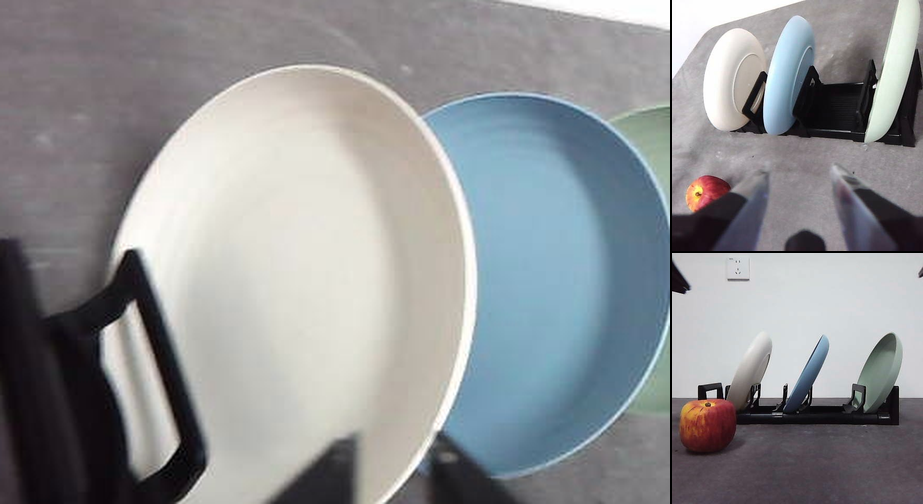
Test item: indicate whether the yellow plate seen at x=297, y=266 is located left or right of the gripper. left
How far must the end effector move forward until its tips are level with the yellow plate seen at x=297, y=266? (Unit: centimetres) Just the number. 22.5
